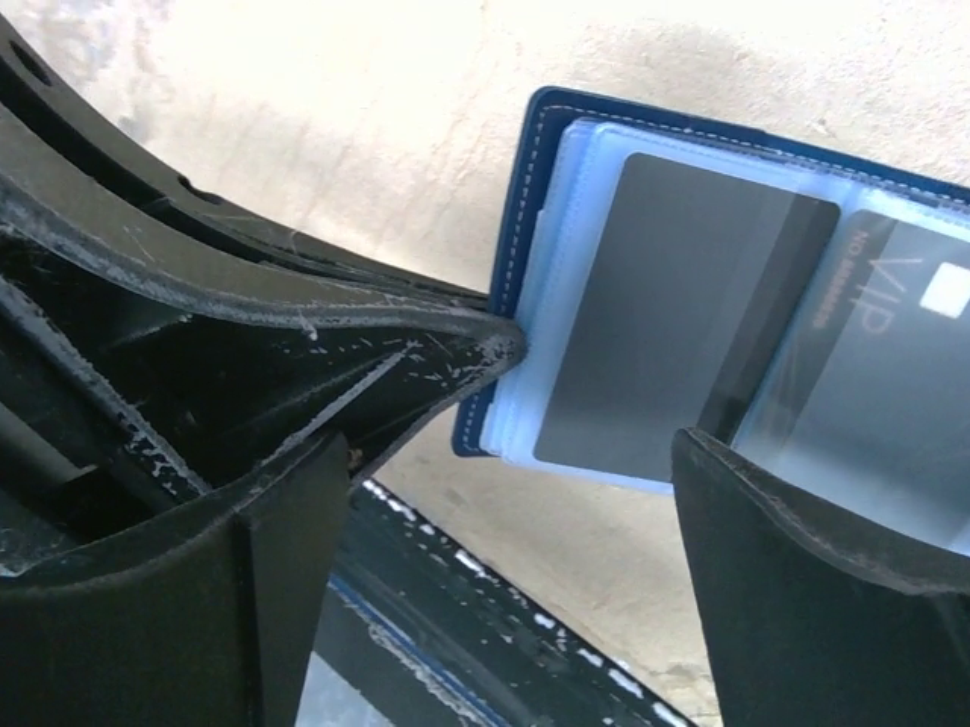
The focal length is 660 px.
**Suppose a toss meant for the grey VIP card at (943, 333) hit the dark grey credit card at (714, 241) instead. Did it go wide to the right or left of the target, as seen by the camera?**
left

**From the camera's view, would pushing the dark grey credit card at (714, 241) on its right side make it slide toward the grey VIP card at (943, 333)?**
no

